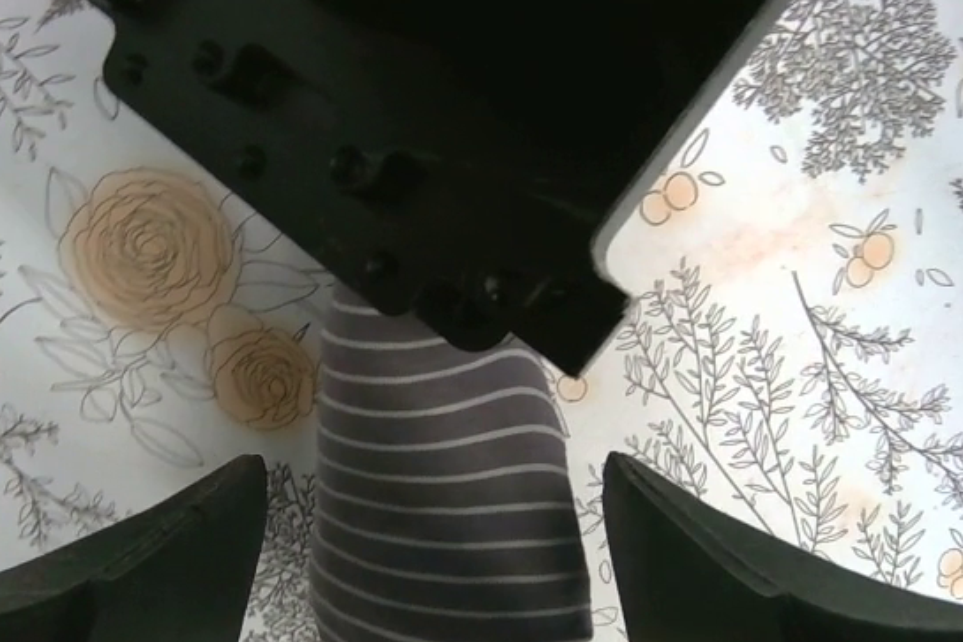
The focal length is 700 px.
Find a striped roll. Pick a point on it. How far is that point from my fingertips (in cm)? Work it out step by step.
Where the fingertips would meet: pixel (434, 468), depth ≈ 14.9 cm
Striped roll: pixel (449, 573), depth ≈ 12.8 cm
Forward = object depth − fingertip depth = 12.8 − 14.9 = -2.1 cm
Right of the fingertips ≈ 0.3 cm
Down from the fingertips ≈ 1.7 cm
Distance = √(forward² + right² + down²) = √((-2.1)² + 0.3² + 1.7²) = 2.7 cm
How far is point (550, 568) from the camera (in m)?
0.13
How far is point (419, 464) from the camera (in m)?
0.13
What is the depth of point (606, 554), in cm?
20.2
